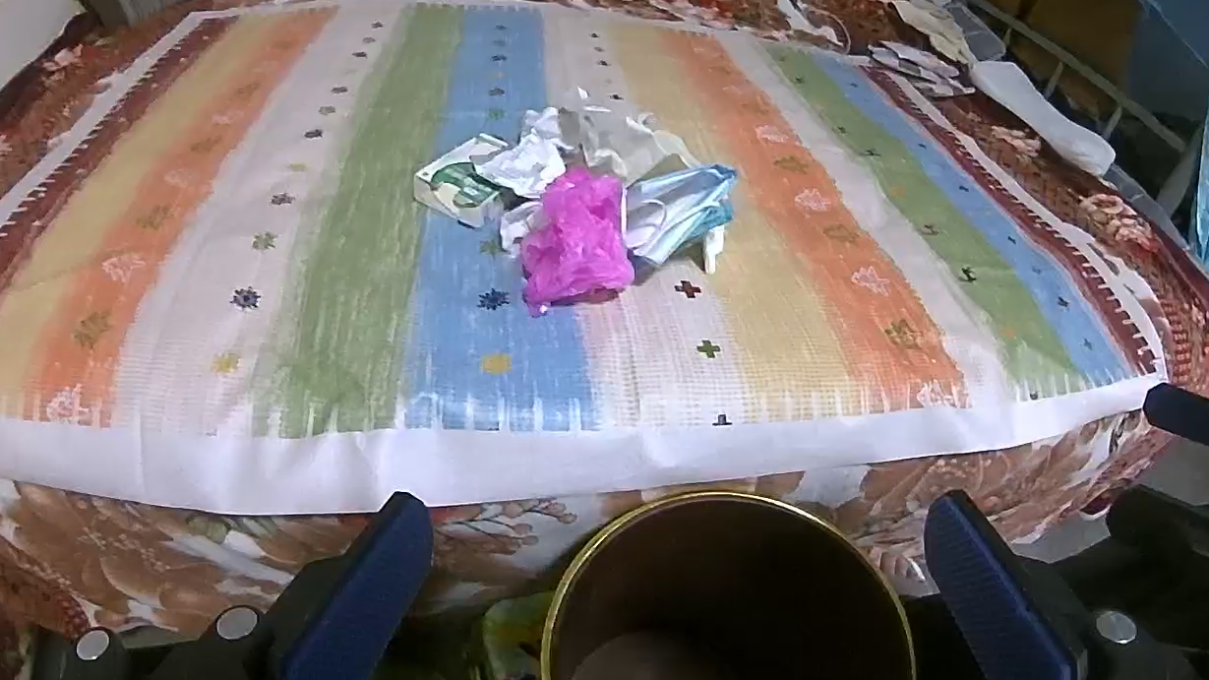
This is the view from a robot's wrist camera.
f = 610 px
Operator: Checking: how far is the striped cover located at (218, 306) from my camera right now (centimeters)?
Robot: 33.8
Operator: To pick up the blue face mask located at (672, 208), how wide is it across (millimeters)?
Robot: 52
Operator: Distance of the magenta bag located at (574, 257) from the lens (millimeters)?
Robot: 373
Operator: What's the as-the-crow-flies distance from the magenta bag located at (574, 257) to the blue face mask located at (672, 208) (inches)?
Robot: 3.5
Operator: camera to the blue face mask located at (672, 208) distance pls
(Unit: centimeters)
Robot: 42.2
